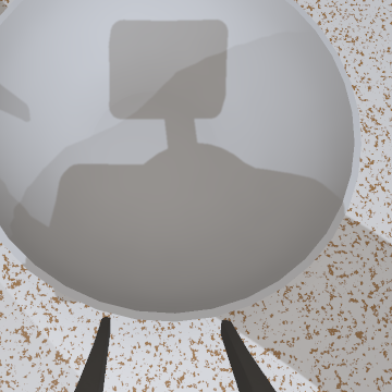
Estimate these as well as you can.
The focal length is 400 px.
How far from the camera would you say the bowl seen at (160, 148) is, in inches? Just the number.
8.3
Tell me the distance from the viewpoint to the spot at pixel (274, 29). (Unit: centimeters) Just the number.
20.4
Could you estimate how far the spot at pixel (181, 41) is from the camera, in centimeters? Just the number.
21.6
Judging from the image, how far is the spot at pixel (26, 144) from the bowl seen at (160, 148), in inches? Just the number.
2.7
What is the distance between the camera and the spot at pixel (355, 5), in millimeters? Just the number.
262
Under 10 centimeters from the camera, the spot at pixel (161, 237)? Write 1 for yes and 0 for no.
0
